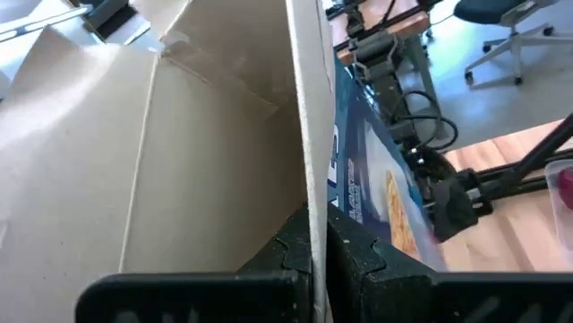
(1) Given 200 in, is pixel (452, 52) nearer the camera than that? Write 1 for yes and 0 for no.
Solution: 1
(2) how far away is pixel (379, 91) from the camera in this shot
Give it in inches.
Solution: 20.8
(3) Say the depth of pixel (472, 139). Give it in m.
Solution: 1.992
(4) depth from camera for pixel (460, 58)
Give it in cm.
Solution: 278.1
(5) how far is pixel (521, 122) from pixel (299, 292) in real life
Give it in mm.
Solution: 2412
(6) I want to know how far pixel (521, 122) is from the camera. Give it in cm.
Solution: 188.2
